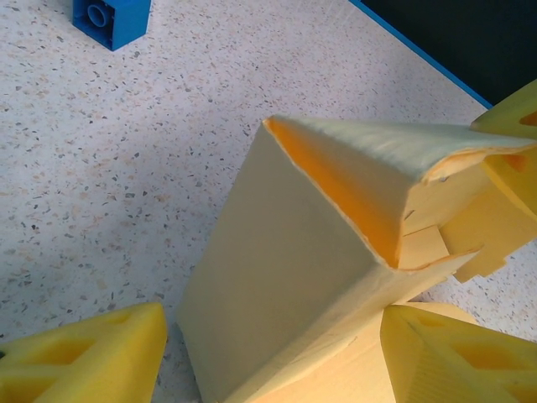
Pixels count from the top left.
which direction should the robot hand go, and how much, to face the blue cube straight on
Left: 10.4 centimetres and up: 8.0 centimetres.

In gripper-forward terms, how far away is the blue cube from the tips?
16.9 centimetres.

